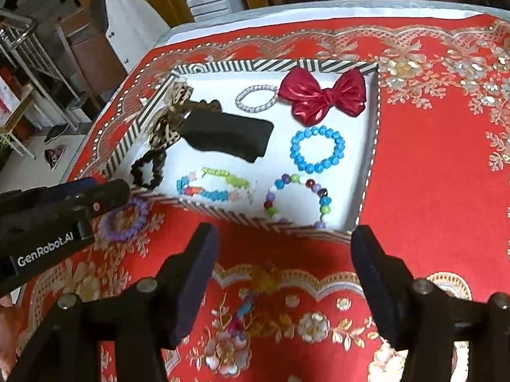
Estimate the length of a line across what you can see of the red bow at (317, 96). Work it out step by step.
Actual size ≈ 10.8 cm
Opposite edges: (279, 96), (365, 97)
Apparent size = sqrt((365 - 279)^2 + (97 - 96)^2) = 86 px
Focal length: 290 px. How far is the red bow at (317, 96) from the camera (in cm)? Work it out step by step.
Depth = focal length * actual size / apparent size = 290 * 10.8 / 86 = 36.4 cm
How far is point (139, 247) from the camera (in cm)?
29.4
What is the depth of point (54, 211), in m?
0.099
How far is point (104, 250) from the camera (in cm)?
30.1
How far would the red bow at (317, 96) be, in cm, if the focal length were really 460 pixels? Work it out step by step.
Depth = focal length * actual size / apparent size = 460 * 10.8 / 86 = 57.8 cm
